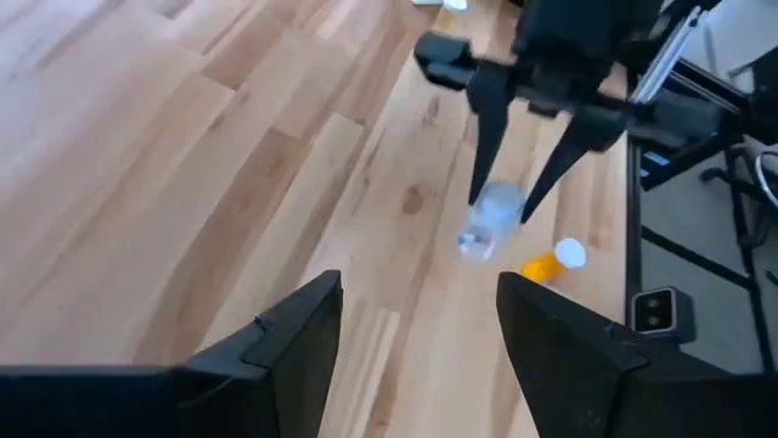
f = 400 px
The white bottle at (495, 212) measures 3.9 cm across.
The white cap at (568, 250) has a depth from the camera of 34.0 cm.
